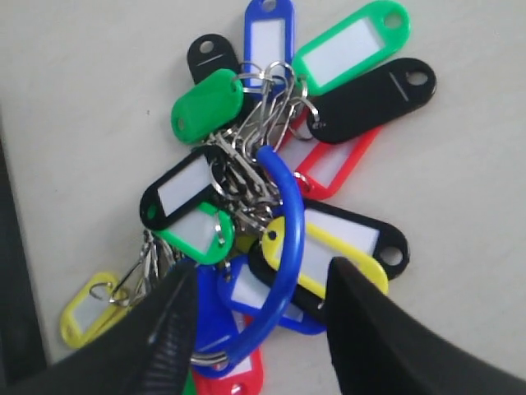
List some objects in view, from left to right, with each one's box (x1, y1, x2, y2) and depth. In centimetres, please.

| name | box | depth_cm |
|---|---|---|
| yellow key tag | [60, 272, 128, 349] | 20.9 |
| black key tag | [140, 146, 222, 230] | 16.1 |
| green key tag | [155, 202, 235, 265] | 15.6 |
| green key tag | [171, 69, 244, 144] | 16.5 |
| black key tag | [187, 34, 241, 84] | 18.0 |
| blue key tag | [195, 266, 238, 352] | 15.7 |
| blue key tag | [217, 255, 325, 335] | 15.4 |
| yellow key tag | [234, 235, 257, 253] | 16.1 |
| blue key tag | [243, 0, 294, 88] | 17.3 |
| black key tag | [247, 241, 325, 323] | 14.4 |
| yellow key tag | [261, 217, 389, 299] | 14.5 |
| red key tag | [278, 111, 381, 200] | 15.6 |
| green key tag | [292, 1, 410, 96] | 15.2 |
| black key tag | [304, 199, 410, 280] | 14.5 |
| black key tag | [307, 58, 436, 144] | 14.4 |

